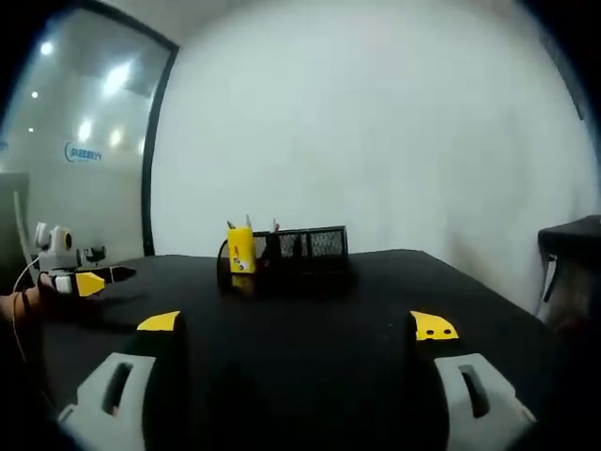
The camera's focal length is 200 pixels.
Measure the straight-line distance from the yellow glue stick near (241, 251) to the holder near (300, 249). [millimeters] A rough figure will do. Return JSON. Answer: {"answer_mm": 113}
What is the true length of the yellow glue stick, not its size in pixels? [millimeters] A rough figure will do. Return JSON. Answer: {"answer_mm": 82}
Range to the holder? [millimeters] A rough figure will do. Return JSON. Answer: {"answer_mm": 383}
